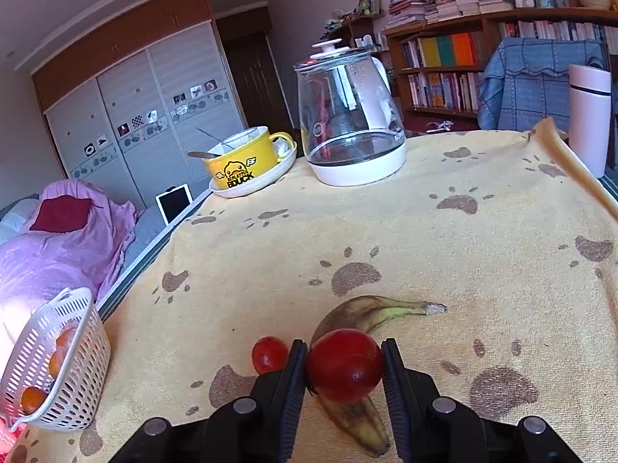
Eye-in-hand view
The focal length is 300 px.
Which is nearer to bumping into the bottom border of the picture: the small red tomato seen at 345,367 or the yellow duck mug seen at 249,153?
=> The small red tomato.
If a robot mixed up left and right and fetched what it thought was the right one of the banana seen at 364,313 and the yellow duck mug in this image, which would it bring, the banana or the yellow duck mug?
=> The yellow duck mug.
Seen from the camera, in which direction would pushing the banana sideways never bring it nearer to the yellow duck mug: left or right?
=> Right.
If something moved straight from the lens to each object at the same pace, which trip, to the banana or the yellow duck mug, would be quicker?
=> The banana.
